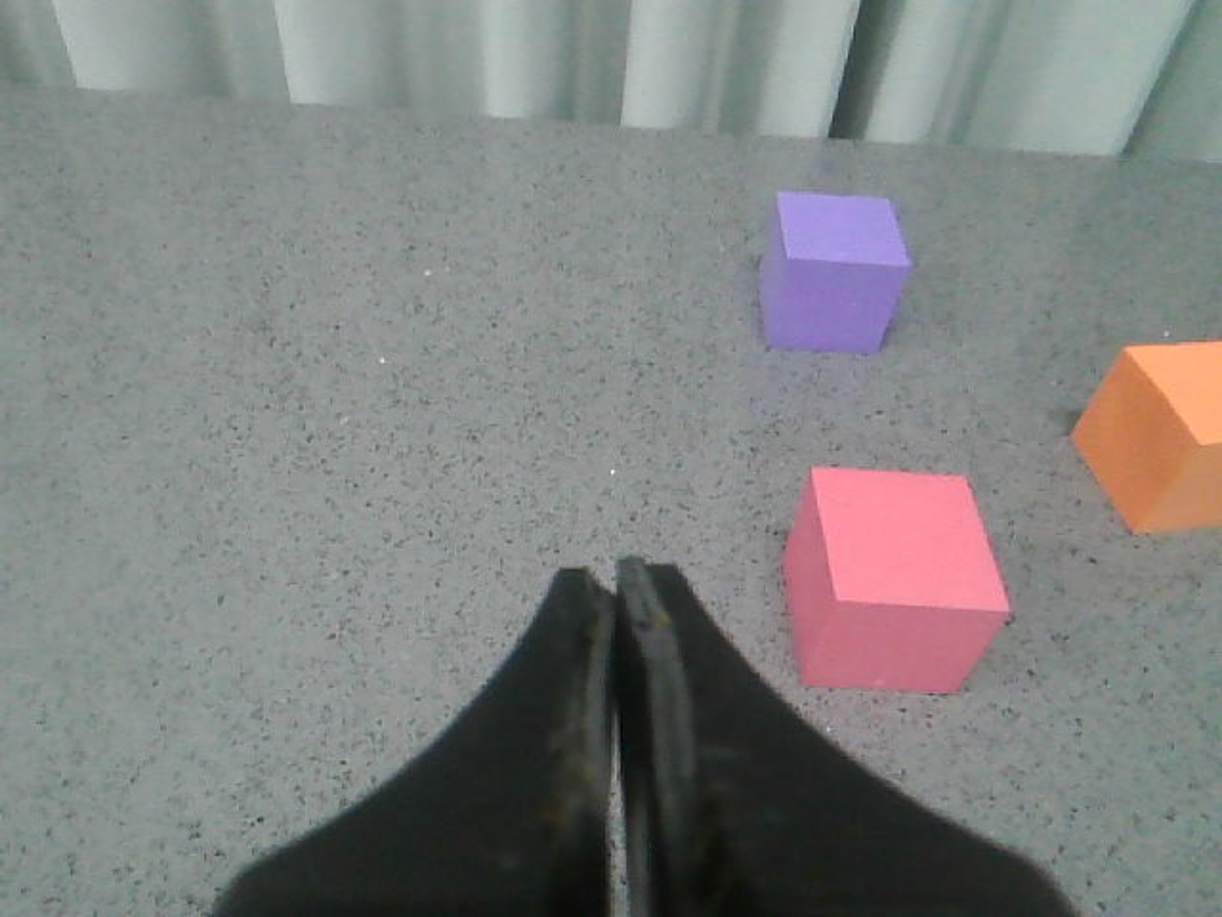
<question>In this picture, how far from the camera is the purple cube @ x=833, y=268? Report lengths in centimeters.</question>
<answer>Approx. 45.6 centimeters</answer>
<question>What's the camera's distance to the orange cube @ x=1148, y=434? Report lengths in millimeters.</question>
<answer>Approx. 410 millimeters</answer>
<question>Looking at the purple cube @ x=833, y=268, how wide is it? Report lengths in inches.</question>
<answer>Approx. 3.0 inches</answer>
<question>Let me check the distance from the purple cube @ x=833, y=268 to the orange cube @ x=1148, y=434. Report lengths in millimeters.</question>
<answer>Approx. 155 millimeters</answer>
